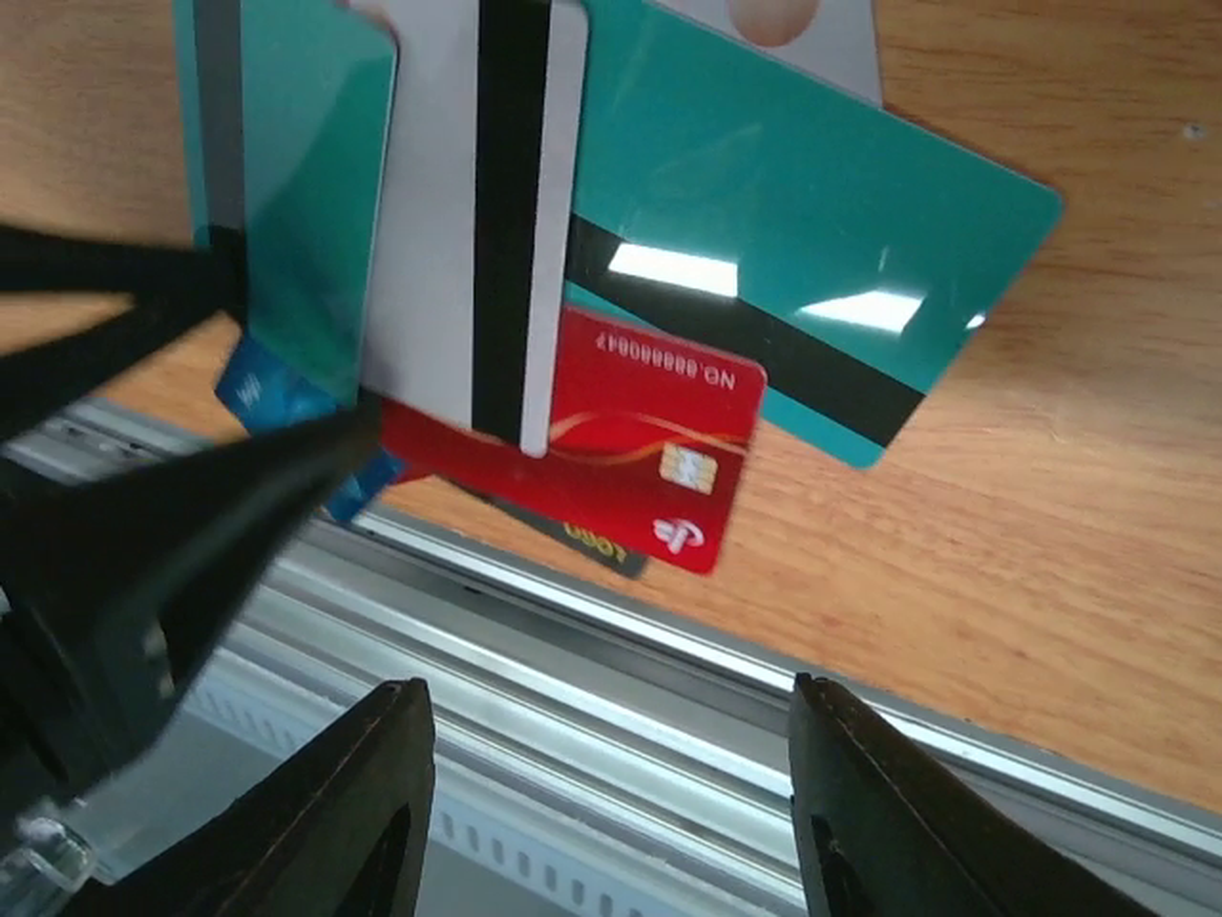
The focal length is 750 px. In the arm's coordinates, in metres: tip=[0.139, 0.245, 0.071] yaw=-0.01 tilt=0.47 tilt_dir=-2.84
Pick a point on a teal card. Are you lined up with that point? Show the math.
Teal card: pixel (766, 218)
Where the gripper would land: (759, 462)
Gap right in the image ≈ -0.004 m
Gap up in the image ≈ 0.046 m
Image right, in the arm's axes = (cos(yaw), sin(yaw)) = (cos(-0.01), sin(-0.01)) = (1.000, -0.010)
Image up, in the arm's axes = (-sin(yaw), cos(yaw)) = (0.010, 1.000)
Move = gap right × image right + gap up × image up = -0.004 × (1.000, -0.010) + 0.046 × (0.010, 1.000) = (-0.004, 0.046) m
Goal = tip + move = (0.139, 0.245) + (-0.004, 0.046) = (0.135, 0.291) m
Distance to move = √((-0.004)² + 0.046²) = 0.046 m
Lined up (within 0.02 m)? 0.046 ≥ 0.02, so no
